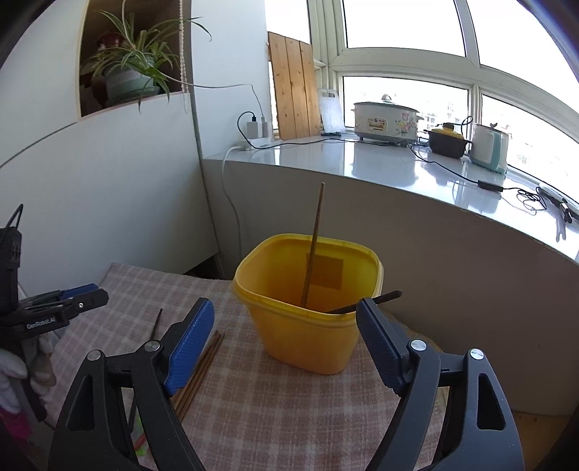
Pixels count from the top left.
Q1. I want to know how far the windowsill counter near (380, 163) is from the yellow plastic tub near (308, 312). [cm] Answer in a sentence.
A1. My estimate is 37.7 centimetres.

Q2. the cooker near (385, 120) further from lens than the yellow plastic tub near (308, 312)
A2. Yes.

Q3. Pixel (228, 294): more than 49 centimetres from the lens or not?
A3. No.

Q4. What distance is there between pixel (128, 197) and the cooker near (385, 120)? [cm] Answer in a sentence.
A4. I get 80.7 centimetres.

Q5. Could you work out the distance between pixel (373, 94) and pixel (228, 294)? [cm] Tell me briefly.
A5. 105.9 centimetres

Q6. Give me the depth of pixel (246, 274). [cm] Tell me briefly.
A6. Somewhere near 24.4 centimetres.

